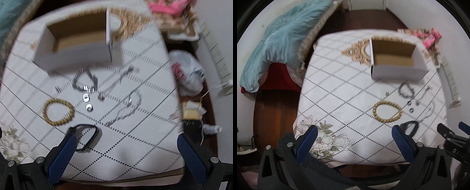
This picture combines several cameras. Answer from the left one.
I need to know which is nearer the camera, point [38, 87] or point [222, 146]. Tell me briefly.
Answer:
Between point [38, 87] and point [222, 146], the lens is nearest to point [38, 87].
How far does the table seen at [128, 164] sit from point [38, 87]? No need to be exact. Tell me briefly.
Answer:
The distance of point [38, 87] from the table seen at [128, 164] is about 0.29 m.
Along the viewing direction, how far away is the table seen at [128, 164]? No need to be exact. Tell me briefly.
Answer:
The table seen at [128, 164] is at a depth of 0.21 m.
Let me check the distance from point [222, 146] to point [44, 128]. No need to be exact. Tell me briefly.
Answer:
As the crow flies, point [222, 146] to point [44, 128] is 0.85 m.
